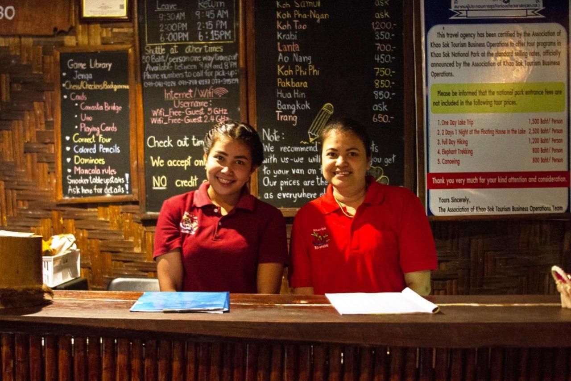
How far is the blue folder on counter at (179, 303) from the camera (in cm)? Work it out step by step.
Opposite edges: (134, 302), (230, 302)
Actual size ~ 31.5 cm
Size in the image = 230 - 134 = 96 px
Focal length ~ 470 px
Distance from the camera = focal length * actual size / size in the image = 470 * 31.5 / 96 = 154.2 cm
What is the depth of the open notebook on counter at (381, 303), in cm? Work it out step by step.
Opposite edges: (330, 303), (431, 302)
Actual size ~ 33.7 cm
Size in the image = sqrt((431 - 330)**2 + (303 - 302)**2) = 101 px
Distance from the camera = focal length * actual size / size in the image = 470 * 33.7 / 101 = 156.8 cm
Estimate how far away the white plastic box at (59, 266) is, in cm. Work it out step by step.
Opposite edges: (43, 283), (79, 249)
Actual size ~ 31.9 cm
Size in the image = sqrt((79 - 43)**2 + (283 - 249)**2) = 50 px
Distance from the camera = focal length * actual size / size in the image = 470 * 31.9 / 50 = 299.9 cm
